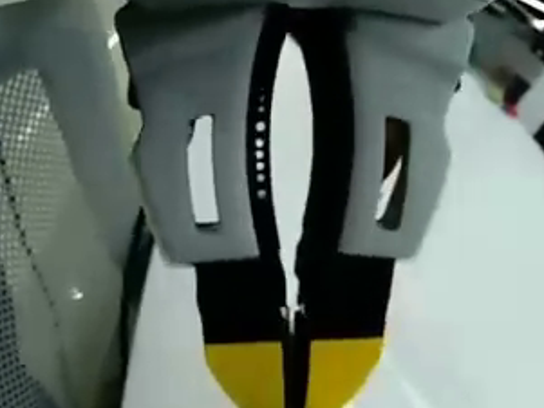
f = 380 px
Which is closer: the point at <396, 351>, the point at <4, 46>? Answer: The point at <4, 46>, it seems.
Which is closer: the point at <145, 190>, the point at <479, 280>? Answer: The point at <145, 190>, it seems.
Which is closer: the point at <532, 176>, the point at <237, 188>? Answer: The point at <237, 188>, it seems.
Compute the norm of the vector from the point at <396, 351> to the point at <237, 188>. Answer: roughly 22.1 centimeters
